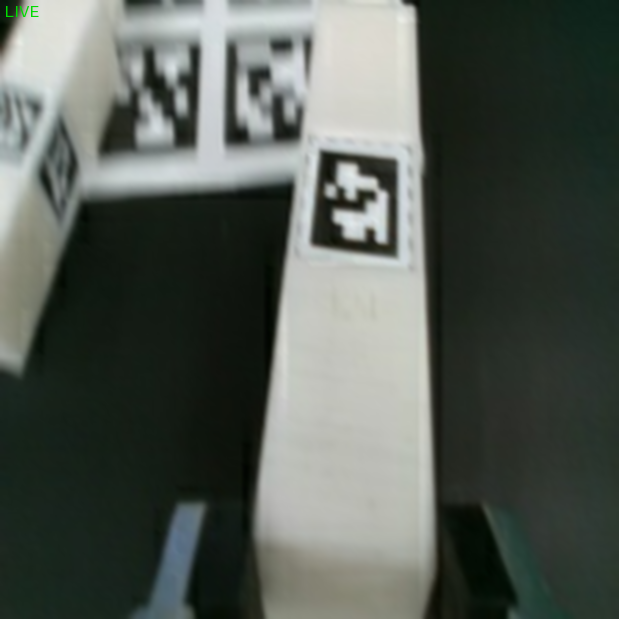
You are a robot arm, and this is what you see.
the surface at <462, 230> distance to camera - 20 centimeters.
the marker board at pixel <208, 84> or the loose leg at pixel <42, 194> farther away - The marker board.
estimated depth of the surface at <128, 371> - 18 centimeters.
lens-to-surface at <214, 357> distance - 18 centimeters.
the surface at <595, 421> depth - 17 centimeters.
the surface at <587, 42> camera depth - 24 centimeters.
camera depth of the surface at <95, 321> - 18 centimeters.
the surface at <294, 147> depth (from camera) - 21 centimeters.
